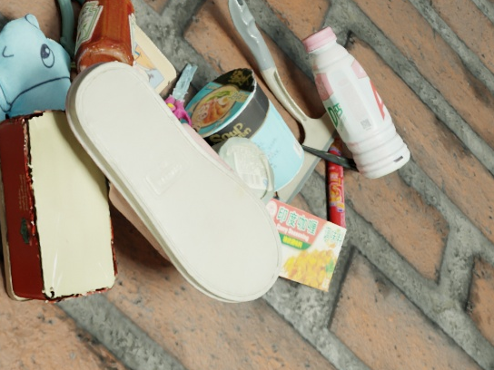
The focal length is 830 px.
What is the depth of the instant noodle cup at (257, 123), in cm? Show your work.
Edges: (211, 80), (281, 188)
Real span ~ 14.7 cm
Span in the image = sqrt((281 - 211)**2 + (188 - 80)**2) = 129 px
Distance from the camera = focal length * real span / span in the image = 830 * 14.7 / 129 = 94.6 cm
